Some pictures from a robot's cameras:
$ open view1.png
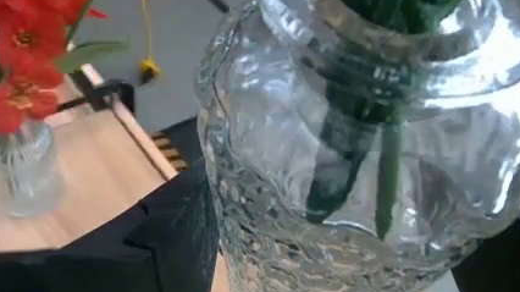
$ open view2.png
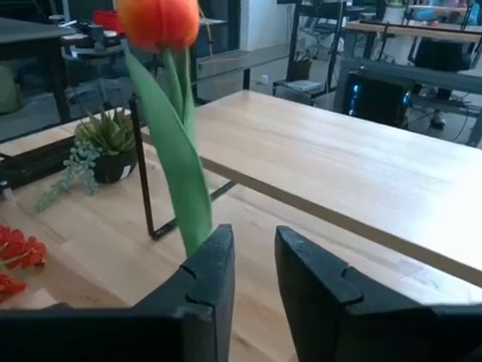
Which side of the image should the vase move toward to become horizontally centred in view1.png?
right
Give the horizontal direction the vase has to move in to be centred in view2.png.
right
